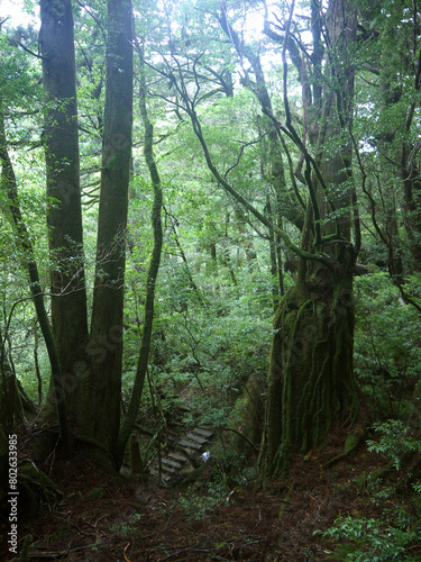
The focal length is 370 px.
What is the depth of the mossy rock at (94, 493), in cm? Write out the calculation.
Opposite edges: (86, 495), (105, 491)
Actual size ≈ 26.4 cm
Size in pixels = √((105 − 86)² + (495 − 491)²) = 19 px
Depth = focal length × actual size ÷ size in pixels = 370 × 26.4 ÷ 19 = 514.1 cm
